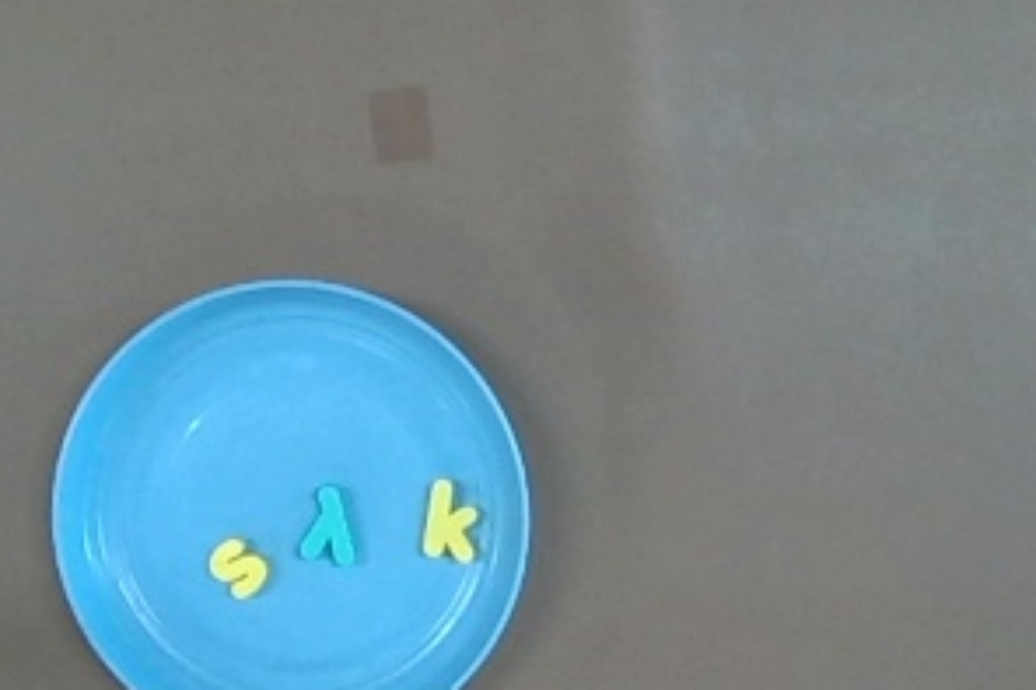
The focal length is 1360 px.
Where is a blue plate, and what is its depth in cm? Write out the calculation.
Location: (274, 394)
Opposite edges: (124, 348), (460, 685)
Span in the image = √((460 - 124)² + (685 - 348)²) = 476 px
Actual span ≈ 19.8 cm
Depth = focal length · actual span / span in the image = 1360 · 19.8 / 476 = 56.6 cm
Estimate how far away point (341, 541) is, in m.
0.576
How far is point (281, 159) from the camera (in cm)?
56.7
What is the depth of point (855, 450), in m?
0.580
